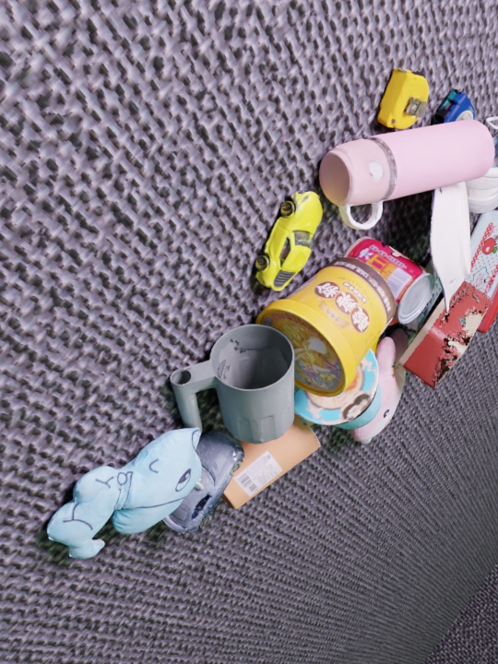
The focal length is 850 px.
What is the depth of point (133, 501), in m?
0.816
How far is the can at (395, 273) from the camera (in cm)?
95.9
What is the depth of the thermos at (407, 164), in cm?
86.8
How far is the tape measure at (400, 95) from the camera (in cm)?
85.5
